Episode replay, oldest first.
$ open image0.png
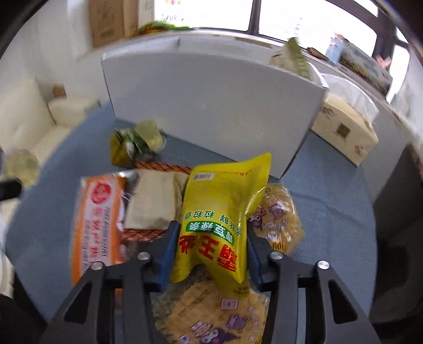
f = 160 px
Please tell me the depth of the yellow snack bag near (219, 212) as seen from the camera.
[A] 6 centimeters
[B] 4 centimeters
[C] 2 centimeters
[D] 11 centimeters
D
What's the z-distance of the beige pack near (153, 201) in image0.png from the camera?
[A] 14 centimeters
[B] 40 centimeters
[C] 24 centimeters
A
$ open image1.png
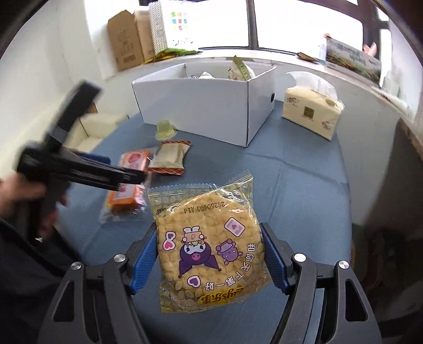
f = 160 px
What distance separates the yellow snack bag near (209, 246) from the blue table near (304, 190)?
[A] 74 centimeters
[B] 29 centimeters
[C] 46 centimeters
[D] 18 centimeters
D
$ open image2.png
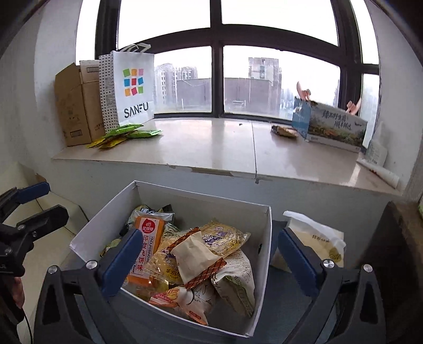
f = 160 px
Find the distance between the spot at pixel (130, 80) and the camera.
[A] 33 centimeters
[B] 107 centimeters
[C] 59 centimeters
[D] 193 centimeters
C
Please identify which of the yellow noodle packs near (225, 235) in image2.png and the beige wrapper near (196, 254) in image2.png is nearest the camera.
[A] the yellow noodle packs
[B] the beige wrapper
B
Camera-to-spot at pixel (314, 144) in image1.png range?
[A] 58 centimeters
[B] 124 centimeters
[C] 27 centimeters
C
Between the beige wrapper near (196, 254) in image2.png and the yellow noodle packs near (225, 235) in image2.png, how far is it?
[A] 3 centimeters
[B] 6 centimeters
B
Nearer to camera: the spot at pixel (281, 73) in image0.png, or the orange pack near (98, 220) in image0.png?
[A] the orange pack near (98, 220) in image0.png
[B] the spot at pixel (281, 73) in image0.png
B
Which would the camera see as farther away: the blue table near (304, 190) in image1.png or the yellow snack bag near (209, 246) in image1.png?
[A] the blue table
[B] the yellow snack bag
A
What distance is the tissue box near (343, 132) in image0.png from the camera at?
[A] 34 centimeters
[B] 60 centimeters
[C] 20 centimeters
C
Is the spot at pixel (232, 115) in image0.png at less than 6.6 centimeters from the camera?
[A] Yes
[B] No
B
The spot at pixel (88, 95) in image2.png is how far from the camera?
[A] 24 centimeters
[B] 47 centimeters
B
